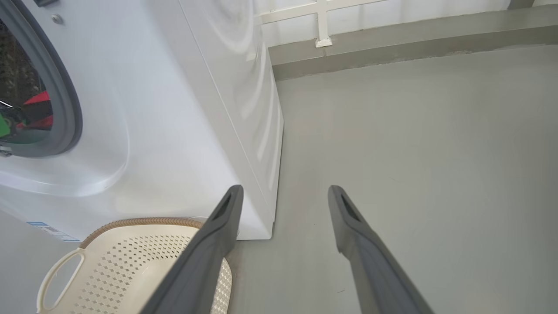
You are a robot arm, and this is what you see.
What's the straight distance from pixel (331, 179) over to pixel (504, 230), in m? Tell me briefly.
~0.329 meters
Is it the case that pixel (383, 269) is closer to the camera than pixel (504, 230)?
yes
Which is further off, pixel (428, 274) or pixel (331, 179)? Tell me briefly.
Pixel (331, 179), it's more distant.
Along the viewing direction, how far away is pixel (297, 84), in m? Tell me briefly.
The depth is 0.901 meters.
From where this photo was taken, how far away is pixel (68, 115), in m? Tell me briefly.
Estimated at 0.253 meters.
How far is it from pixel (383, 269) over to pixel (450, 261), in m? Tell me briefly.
About 0.424 meters, straight-line.
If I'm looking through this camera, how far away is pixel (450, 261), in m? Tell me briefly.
0.358 meters from the camera.
